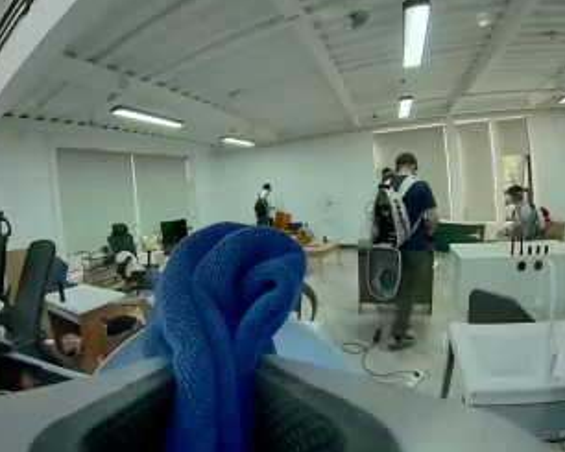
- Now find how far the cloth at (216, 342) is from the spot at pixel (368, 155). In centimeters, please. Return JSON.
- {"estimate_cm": 550.5}
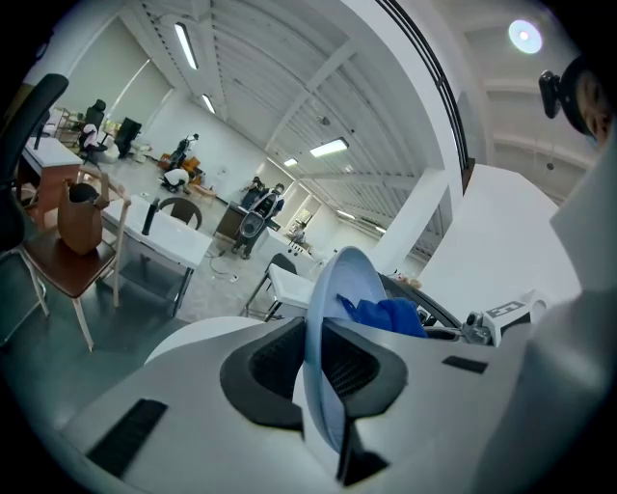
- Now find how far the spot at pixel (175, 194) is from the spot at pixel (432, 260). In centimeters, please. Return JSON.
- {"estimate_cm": 552.4}
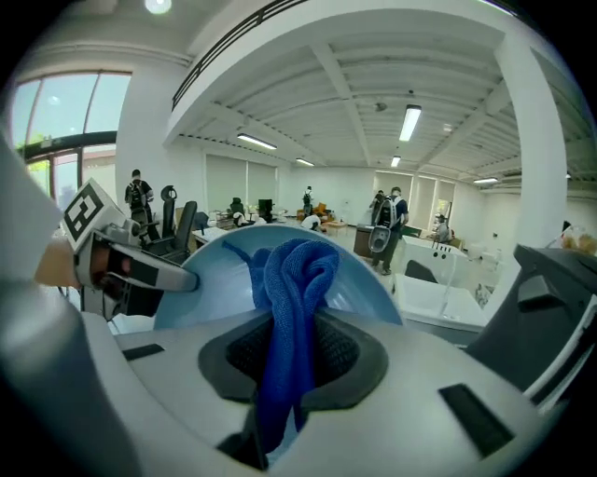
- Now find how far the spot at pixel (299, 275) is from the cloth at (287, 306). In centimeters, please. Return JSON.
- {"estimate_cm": 2.3}
